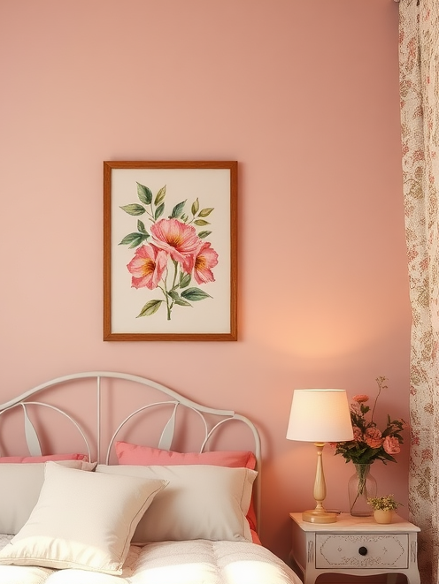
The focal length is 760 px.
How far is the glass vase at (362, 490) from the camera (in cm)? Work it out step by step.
Edge pixels: (362, 464), (362, 517)
Physical size ≈ 23.9 cm
Size in pixels = 517 − 464 = 53 px
Distance from the camera = focal length × physical size / size in pixels = 760 × 23.9 / 53 = 342.7 cm
